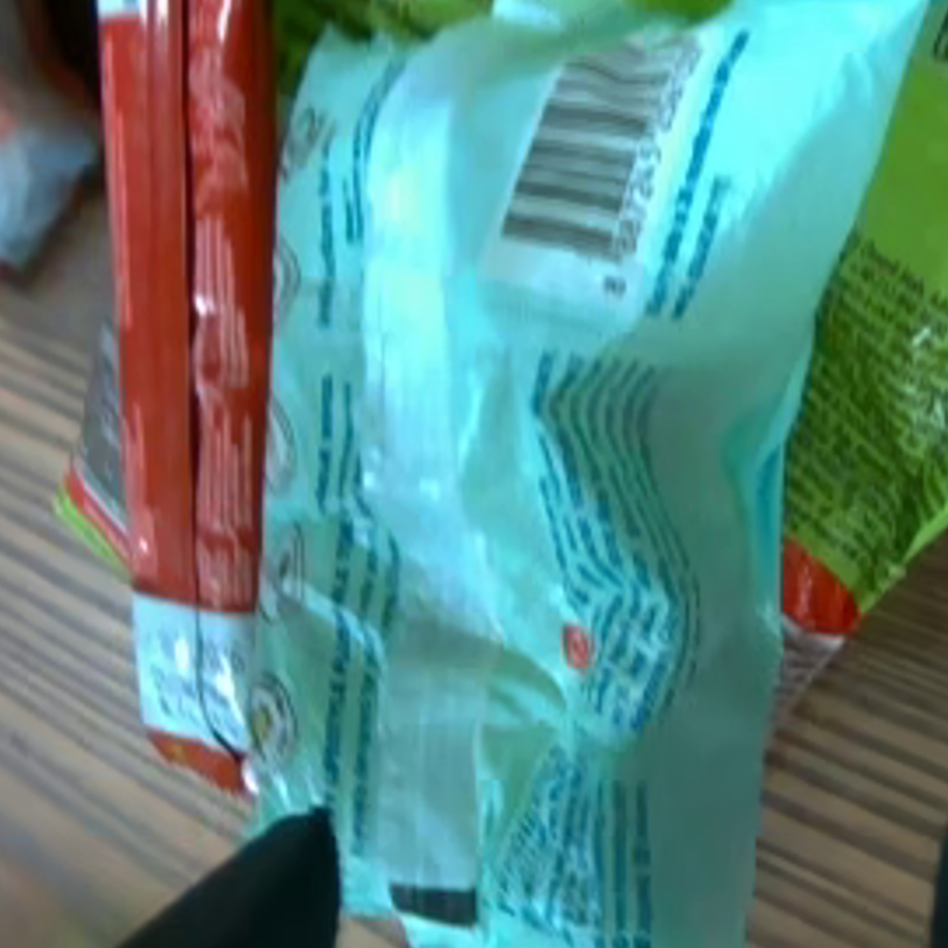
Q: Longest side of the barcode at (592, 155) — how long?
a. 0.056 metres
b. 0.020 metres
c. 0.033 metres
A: b
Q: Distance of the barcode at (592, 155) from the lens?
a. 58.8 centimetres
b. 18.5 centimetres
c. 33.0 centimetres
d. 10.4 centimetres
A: d
